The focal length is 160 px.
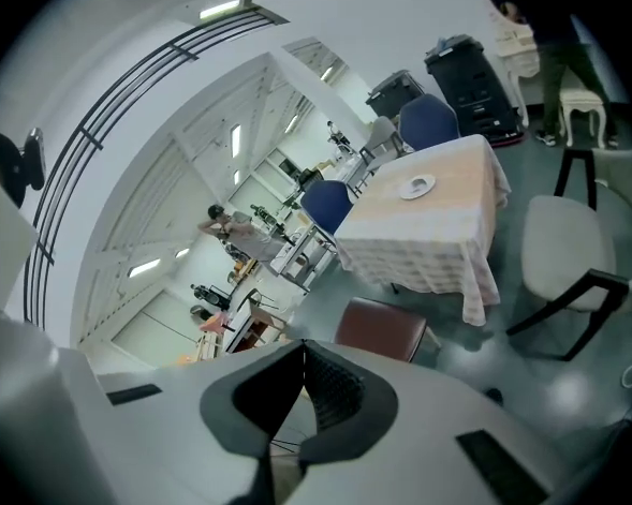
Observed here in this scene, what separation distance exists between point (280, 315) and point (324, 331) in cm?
124.9

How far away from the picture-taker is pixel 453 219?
379mm

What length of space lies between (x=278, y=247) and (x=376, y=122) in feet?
6.240

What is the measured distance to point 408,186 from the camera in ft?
1.986

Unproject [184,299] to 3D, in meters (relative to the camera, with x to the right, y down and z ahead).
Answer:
(-4.602, 1.612, 4.496)

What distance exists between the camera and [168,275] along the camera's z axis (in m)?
4.259

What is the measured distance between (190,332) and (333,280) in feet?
16.196

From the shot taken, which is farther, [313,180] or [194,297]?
[194,297]

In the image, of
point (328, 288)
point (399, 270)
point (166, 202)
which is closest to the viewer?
point (399, 270)

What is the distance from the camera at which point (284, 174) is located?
5135 millimetres

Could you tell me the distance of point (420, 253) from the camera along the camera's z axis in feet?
1.557

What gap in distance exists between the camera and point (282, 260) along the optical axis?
1.784 metres

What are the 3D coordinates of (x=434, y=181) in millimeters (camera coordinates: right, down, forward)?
(443, -268, 517)

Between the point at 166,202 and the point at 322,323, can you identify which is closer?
the point at 322,323

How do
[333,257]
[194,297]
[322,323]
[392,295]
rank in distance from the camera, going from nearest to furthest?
[392,295] → [322,323] → [333,257] → [194,297]

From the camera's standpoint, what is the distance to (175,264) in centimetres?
434.7

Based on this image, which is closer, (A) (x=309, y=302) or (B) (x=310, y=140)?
(A) (x=309, y=302)

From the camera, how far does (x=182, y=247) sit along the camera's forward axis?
420.4 cm

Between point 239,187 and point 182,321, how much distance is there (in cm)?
473.4

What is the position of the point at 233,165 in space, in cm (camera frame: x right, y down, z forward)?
(-241.9, -263.5, 419.1)

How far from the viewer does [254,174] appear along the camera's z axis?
4.828 m

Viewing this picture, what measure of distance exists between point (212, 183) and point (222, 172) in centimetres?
50.7

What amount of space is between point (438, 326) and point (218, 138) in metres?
3.517
